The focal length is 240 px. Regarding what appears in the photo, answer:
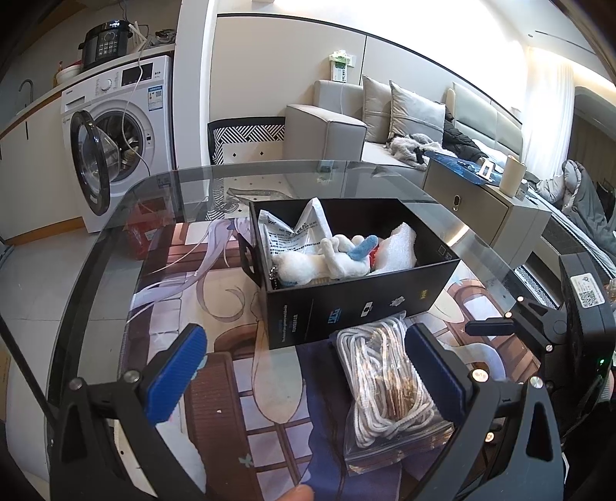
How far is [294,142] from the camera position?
125.9cm

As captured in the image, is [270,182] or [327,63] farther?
[327,63]

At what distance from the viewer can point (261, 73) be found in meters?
1.16

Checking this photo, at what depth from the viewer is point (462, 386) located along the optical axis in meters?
0.06

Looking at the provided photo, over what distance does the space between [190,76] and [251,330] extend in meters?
1.06

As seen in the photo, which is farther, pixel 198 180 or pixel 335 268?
pixel 198 180

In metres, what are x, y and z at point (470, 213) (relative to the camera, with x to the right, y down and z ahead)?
(0.587, -0.152, 0.686)

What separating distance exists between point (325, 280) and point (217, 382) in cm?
12.7

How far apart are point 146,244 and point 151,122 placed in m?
0.86

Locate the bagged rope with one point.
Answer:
[385, 382]

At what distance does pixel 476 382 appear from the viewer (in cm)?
6.0

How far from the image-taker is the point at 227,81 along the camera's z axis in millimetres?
1137

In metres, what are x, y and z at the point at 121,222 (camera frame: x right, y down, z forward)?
(-0.313, -0.057, 0.308)

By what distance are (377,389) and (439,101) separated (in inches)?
89.20

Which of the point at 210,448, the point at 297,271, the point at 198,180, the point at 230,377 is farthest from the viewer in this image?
the point at 198,180

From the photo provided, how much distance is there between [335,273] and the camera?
0.20m

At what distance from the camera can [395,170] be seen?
102.3 cm

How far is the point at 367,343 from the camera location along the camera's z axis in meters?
0.17
